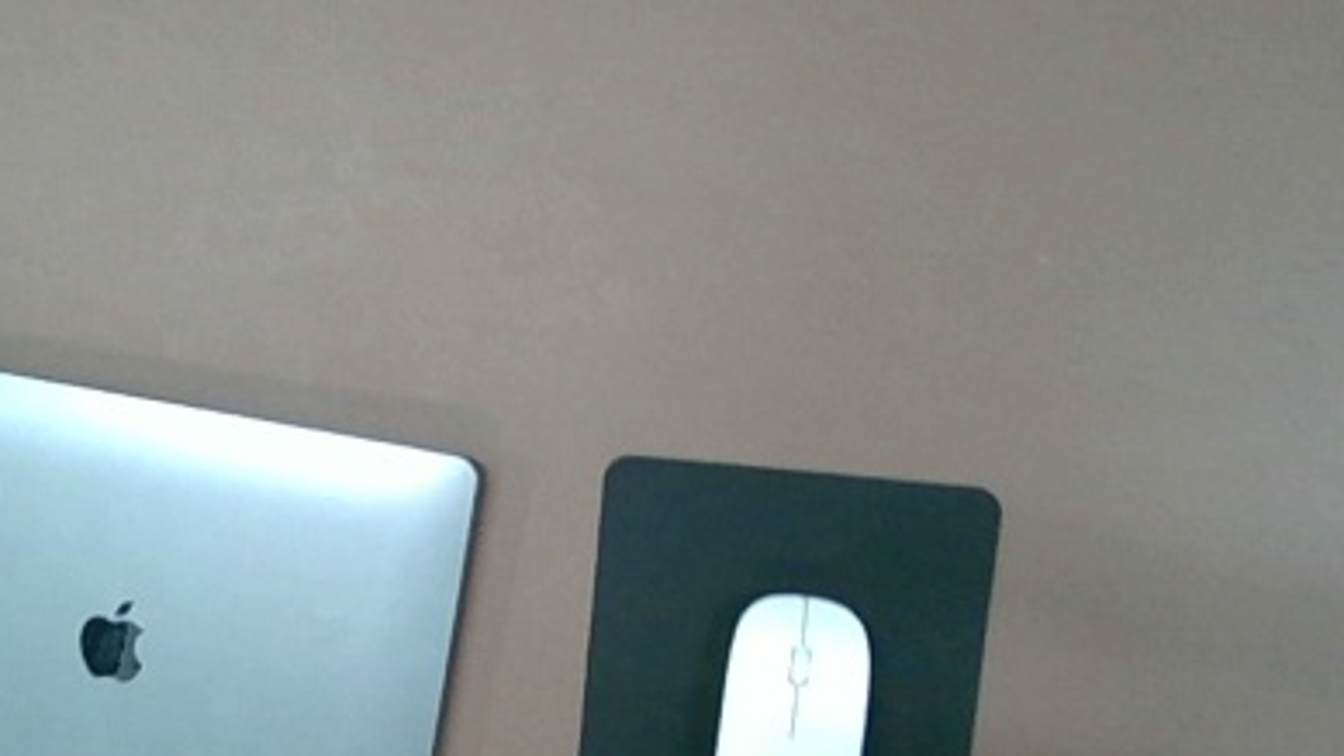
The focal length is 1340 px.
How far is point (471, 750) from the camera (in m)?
0.587
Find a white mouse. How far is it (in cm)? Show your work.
Location: (796, 685)
Opposite edges: (719, 720), (863, 738)
Span in the image = √((863 − 719)² + (738 − 720)²) = 145 px
True span ≈ 6.0 cm
Distance from the camera = focal length × true span / span in the image = 1340 × 6.0 / 145 = 55.4 cm
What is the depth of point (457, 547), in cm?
56.9
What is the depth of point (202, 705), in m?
0.593
